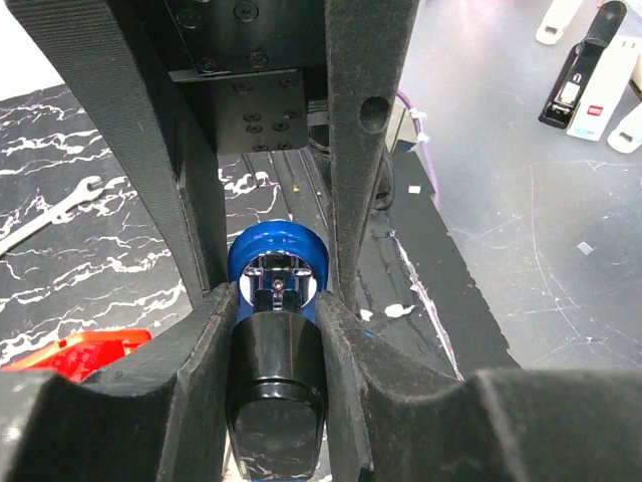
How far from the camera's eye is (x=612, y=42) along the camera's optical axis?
524 millimetres

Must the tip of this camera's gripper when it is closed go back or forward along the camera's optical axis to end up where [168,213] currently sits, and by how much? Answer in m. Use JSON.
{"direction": "back", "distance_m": 0.022}

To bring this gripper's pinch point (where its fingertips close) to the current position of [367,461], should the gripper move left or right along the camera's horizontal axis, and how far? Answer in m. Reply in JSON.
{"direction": "right", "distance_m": 0.023}

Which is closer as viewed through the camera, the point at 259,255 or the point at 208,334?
the point at 208,334

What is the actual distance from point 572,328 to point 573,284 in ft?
0.151

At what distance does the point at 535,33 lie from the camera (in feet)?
2.040

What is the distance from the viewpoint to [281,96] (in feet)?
0.452

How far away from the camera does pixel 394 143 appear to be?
0.526 meters

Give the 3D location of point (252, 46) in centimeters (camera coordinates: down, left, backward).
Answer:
(-5.4, 1.9, -11.9)

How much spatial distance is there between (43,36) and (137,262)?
1.325 feet

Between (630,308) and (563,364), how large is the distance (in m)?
0.090

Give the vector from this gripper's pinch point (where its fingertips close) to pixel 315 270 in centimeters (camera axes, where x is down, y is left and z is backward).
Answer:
(-0.9, -1.3, -0.7)

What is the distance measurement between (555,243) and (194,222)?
43.5 centimetres

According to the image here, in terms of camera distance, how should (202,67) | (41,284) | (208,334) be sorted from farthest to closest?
(41,284) > (202,67) > (208,334)

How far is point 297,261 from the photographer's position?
0.497ft

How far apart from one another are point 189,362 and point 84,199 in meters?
0.502

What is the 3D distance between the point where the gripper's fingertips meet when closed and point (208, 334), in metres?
0.052

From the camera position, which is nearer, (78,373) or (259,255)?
(259,255)

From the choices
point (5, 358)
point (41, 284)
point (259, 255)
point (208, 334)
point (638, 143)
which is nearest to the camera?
point (208, 334)

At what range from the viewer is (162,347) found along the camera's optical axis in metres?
0.088

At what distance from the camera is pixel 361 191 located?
123 mm

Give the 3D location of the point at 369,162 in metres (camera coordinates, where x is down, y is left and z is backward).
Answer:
(-0.021, -0.013, -0.119)

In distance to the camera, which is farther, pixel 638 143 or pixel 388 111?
pixel 638 143

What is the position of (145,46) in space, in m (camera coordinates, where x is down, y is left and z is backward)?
(-0.048, 0.044, -0.104)

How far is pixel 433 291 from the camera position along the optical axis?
0.439 metres

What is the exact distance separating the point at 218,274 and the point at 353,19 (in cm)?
9.1

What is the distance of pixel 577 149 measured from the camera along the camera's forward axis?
1.716 ft
